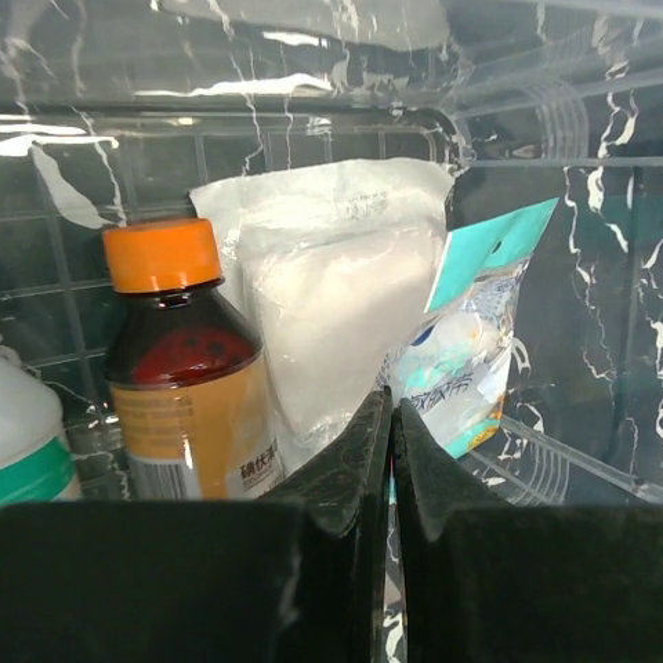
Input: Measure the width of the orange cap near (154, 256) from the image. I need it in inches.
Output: Around 0.7 inches, I'd say.
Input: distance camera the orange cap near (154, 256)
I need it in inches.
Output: I'd say 5.5 inches.
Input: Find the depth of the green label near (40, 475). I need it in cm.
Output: I'd estimate 13.3 centimeters.
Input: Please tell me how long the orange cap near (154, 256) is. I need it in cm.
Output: Somewhere around 2.8 centimeters.
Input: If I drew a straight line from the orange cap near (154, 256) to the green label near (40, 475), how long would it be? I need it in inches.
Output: Estimated: 2.4 inches.
